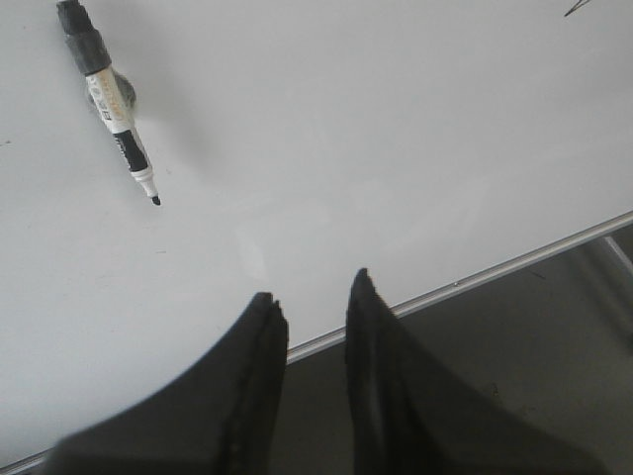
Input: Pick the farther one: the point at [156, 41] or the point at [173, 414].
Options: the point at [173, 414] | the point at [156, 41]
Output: the point at [156, 41]
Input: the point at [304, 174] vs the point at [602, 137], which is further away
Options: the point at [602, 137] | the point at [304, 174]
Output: the point at [602, 137]
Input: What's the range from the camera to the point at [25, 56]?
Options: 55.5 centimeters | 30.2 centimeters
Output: 30.2 centimeters
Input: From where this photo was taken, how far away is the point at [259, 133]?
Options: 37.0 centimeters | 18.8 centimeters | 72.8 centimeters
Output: 37.0 centimeters
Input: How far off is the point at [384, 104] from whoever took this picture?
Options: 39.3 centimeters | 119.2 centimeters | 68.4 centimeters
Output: 39.3 centimeters
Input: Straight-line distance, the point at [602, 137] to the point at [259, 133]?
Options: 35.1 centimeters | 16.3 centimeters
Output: 35.1 centimeters
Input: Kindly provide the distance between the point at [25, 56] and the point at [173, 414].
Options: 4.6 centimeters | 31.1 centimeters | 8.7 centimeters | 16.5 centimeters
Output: 31.1 centimeters
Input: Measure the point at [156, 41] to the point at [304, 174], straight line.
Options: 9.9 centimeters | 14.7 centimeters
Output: 14.7 centimeters
